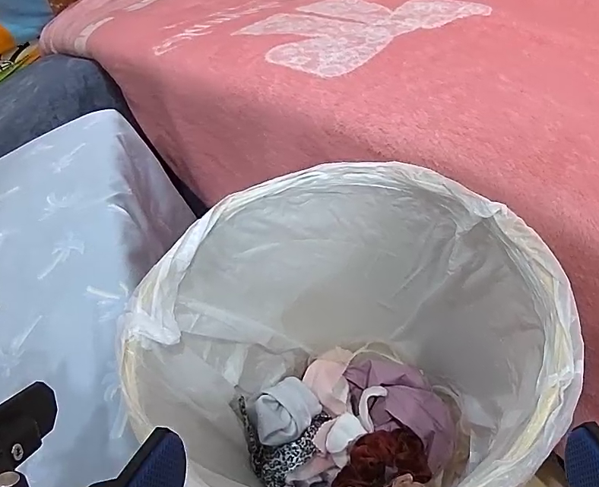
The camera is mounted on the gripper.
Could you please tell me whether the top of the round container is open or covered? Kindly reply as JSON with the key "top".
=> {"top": "open"}
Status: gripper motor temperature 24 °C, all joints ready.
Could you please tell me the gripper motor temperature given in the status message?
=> The gripper motor temperature is 24 °C.
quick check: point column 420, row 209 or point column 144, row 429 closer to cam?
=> point column 144, row 429
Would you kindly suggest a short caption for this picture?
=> Fabric items in a lined bin
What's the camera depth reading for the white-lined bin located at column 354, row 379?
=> 405 millimetres
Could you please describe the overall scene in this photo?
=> A round bin lined with a white plastic bag holds a small pile of fabric items in grey, pink, mauve, dark red and a spotted pattern. Behind it is a surface covered in a pink fuzzy blanket with a pale bow design, and to the left is a light blue fabric with a white palm tree print. Parts of a dark gripper show along the bottom edge.
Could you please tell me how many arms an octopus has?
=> An octopus has eight arms.
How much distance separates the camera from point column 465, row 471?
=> 332 millimetres
